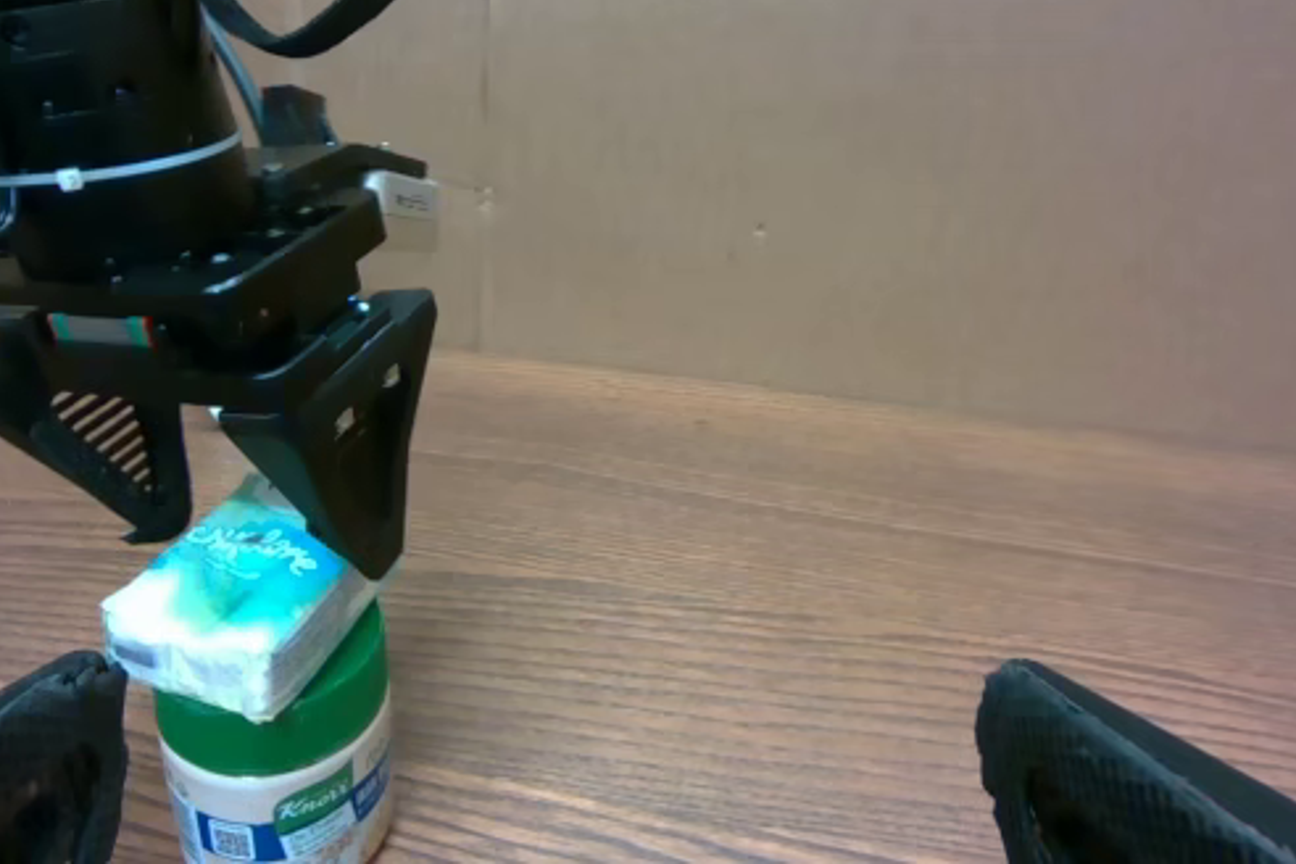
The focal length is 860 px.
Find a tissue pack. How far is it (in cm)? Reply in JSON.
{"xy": [230, 617], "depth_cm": 21.1}
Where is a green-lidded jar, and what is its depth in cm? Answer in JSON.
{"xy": [283, 781], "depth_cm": 22.7}
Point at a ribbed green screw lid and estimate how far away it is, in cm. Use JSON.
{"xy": [238, 746], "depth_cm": 22.2}
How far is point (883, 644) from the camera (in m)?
0.385
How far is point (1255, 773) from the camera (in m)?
0.330
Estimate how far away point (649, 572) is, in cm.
42.4
